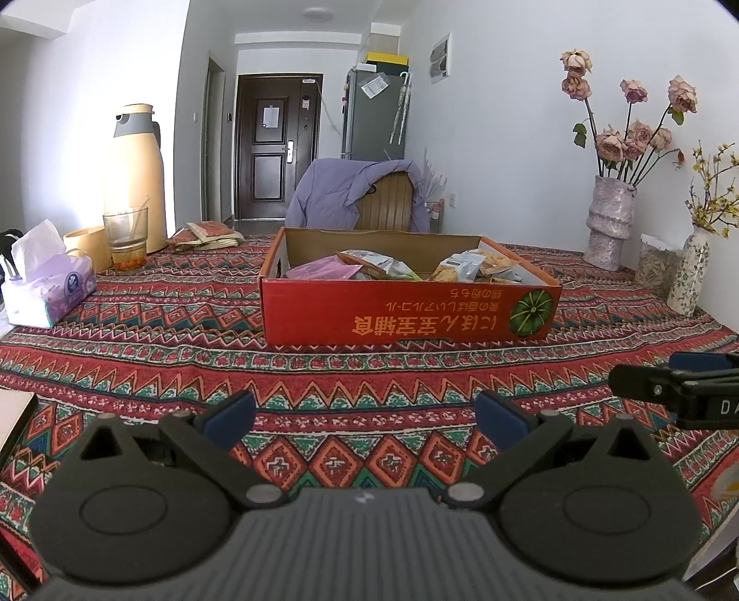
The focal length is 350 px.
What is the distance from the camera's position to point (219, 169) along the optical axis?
3.642 m

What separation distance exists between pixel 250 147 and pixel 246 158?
0.170m

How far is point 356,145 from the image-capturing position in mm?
2936

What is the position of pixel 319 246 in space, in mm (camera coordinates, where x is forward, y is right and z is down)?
(521, -72, -95)

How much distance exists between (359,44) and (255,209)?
2.703 metres

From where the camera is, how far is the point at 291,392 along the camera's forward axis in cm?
27.0

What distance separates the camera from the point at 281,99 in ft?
13.126

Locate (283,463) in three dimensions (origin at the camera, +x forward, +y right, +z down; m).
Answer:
(0.201, -0.053, 0.099)

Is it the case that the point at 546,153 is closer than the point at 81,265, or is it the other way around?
the point at 81,265

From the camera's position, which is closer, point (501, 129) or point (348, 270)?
point (348, 270)

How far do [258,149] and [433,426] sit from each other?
4.844 m

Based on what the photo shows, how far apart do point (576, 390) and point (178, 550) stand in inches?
13.48

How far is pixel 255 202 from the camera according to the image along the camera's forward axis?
450.0 centimetres

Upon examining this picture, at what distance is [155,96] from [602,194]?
2.952 meters

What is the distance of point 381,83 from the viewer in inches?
104.96

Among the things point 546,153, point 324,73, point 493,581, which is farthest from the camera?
point 324,73

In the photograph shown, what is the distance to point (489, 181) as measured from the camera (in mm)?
1581

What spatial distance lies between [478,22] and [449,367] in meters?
2.078

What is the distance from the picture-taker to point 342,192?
126.3 cm

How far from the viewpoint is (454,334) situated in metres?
0.354

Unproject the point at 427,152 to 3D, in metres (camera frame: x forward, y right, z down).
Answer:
(2.423, 0.461, -1.186)

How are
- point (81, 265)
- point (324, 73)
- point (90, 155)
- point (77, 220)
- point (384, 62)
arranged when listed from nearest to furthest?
point (81, 265) → point (90, 155) → point (77, 220) → point (384, 62) → point (324, 73)

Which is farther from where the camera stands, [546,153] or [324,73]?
[324,73]
